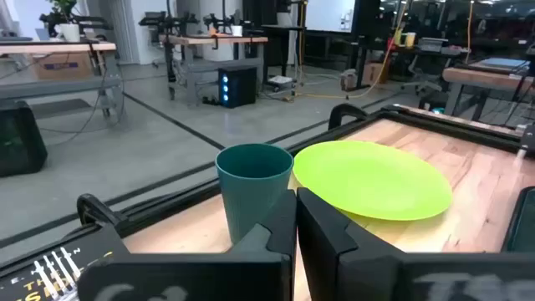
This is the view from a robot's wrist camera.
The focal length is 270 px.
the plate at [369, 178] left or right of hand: Right
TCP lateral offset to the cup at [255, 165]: 0.03 m left
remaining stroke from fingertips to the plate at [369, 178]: 0.33 m
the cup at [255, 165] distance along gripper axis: 0.19 m
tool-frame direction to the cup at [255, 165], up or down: Down
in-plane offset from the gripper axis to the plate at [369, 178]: 0.16 m right, then 0.14 m down
